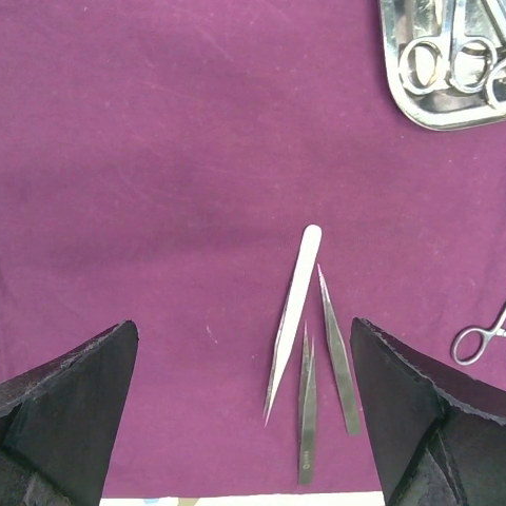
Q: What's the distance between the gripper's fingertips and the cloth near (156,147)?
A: Close to 120mm.
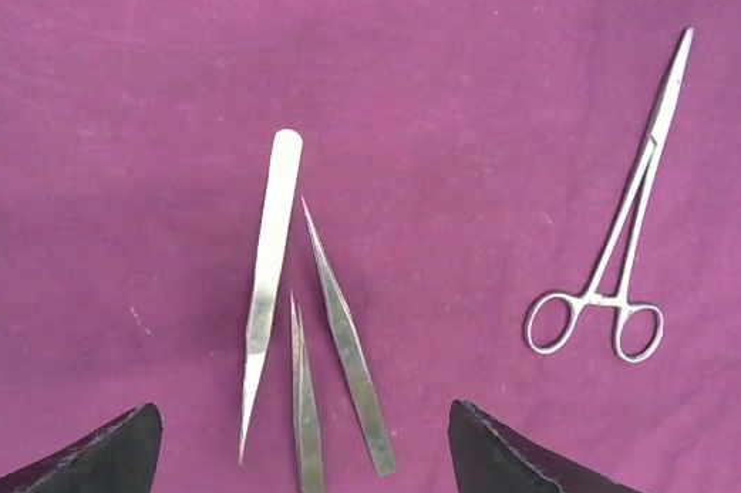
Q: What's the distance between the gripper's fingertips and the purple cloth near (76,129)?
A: Close to 128mm.
